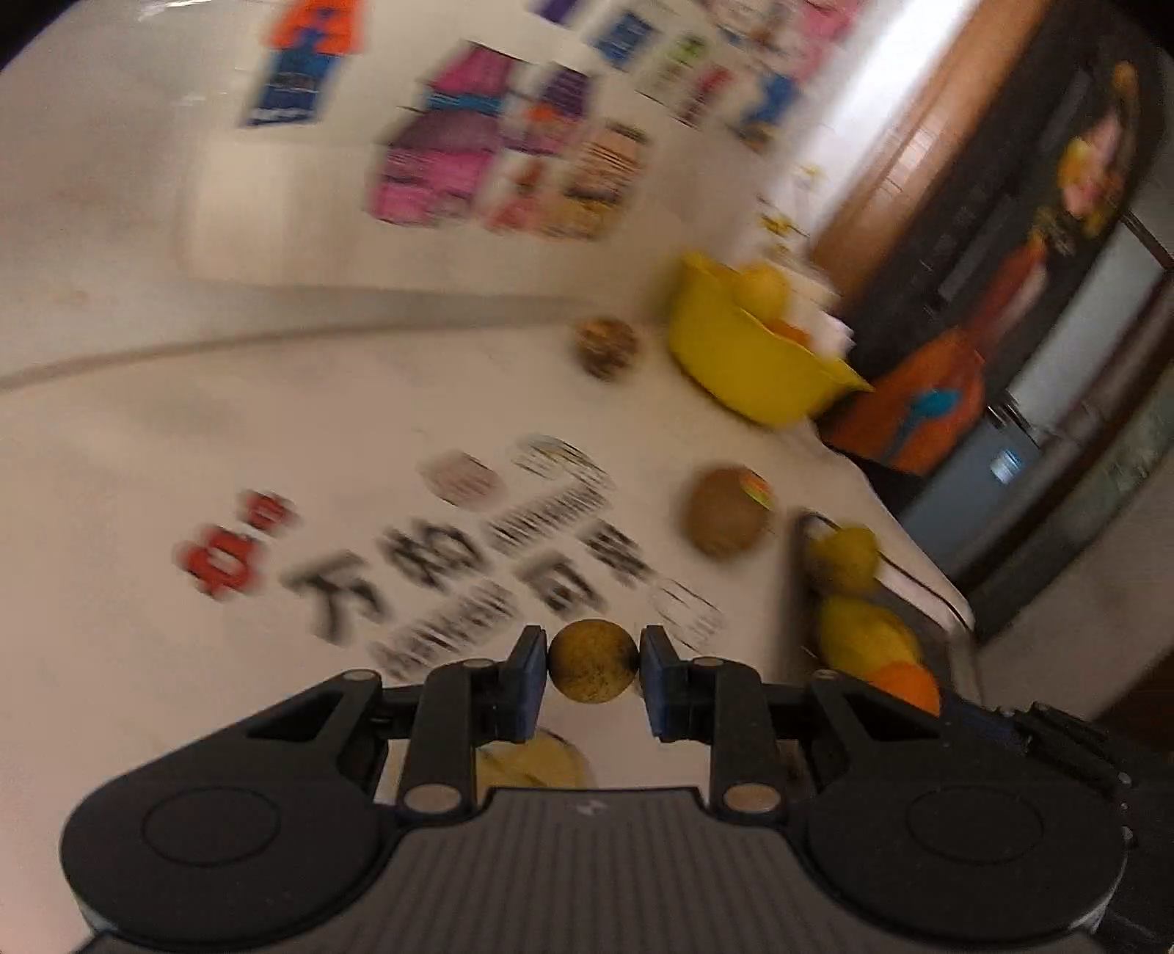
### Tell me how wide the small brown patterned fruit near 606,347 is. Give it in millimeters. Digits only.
50

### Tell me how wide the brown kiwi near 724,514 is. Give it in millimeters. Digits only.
52

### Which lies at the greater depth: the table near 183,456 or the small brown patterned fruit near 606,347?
small brown patterned fruit

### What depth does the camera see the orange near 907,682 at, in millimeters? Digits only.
235

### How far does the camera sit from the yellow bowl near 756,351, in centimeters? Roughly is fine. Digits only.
44

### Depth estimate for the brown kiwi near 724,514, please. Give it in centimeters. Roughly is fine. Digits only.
29

